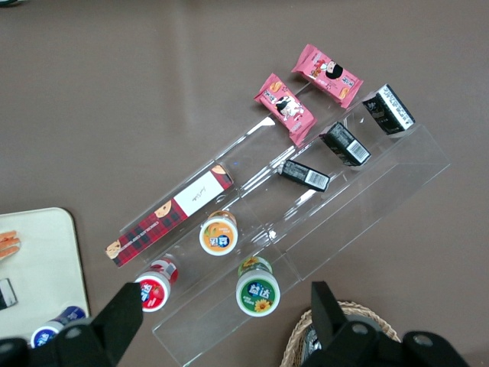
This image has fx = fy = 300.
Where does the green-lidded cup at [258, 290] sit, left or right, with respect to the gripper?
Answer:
right
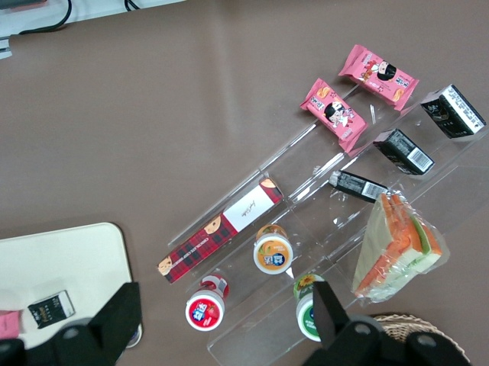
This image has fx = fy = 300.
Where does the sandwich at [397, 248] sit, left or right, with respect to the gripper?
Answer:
right
